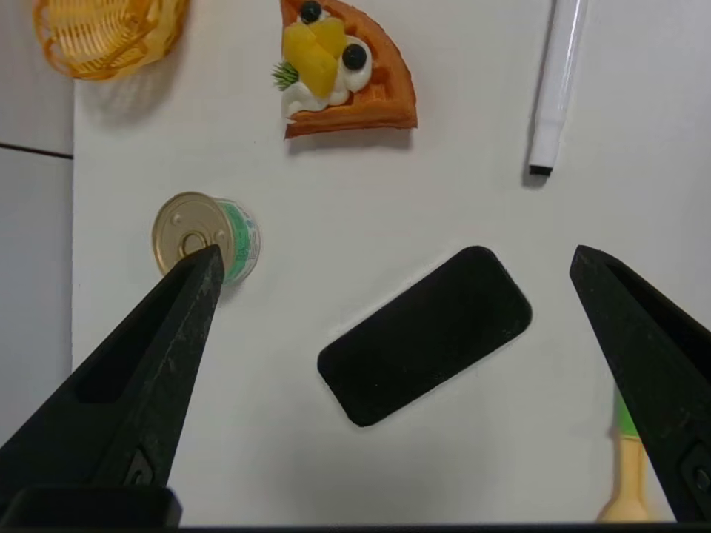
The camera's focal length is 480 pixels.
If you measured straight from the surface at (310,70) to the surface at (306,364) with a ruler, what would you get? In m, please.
I'd say 0.194 m.

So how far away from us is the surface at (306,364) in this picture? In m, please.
It's 0.342 m away.

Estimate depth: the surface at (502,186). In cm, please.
Looks like 28.5 cm.

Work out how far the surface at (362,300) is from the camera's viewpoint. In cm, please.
It's roughly 32.3 cm from the lens.

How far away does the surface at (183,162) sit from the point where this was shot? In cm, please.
37.2 cm.

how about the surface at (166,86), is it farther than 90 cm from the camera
No.

